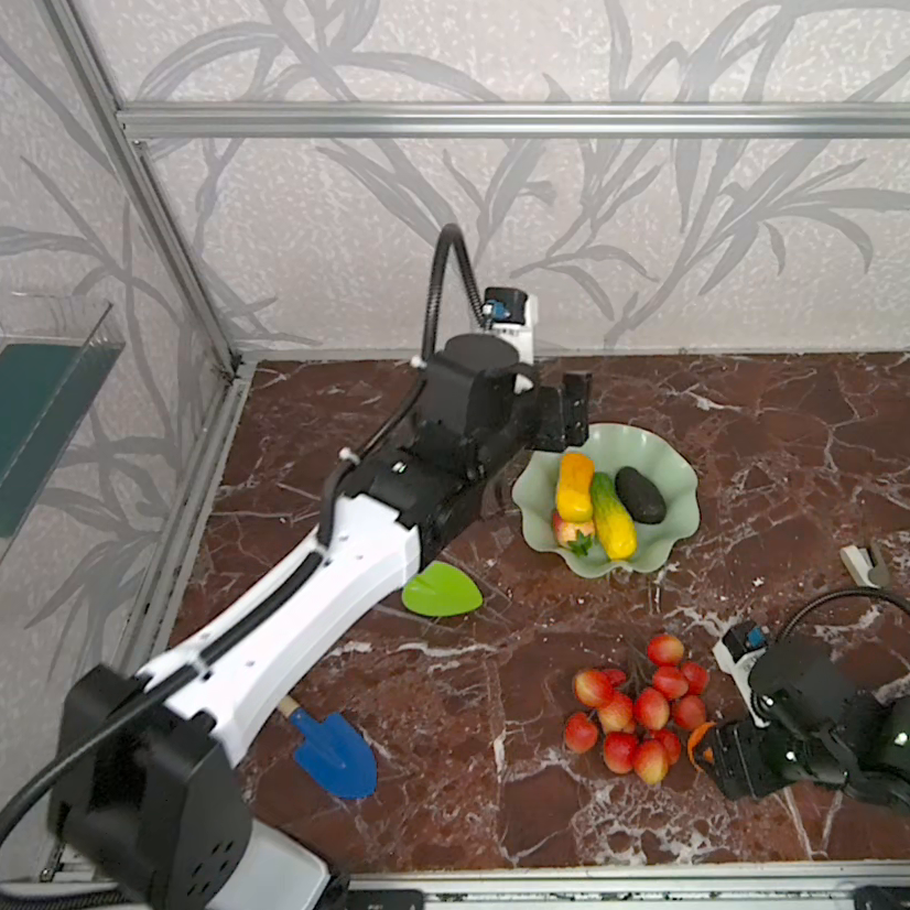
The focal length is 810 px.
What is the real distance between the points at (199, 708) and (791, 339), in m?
1.036
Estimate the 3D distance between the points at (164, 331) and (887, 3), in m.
0.994
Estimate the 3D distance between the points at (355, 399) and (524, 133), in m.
0.456
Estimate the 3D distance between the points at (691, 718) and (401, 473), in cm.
46.9
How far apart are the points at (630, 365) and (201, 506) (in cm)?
63.6
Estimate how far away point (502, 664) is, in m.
0.928
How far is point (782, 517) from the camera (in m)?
1.060
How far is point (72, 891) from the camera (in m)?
0.455
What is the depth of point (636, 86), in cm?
95.9
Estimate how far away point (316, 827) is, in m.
0.821
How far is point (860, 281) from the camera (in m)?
1.193
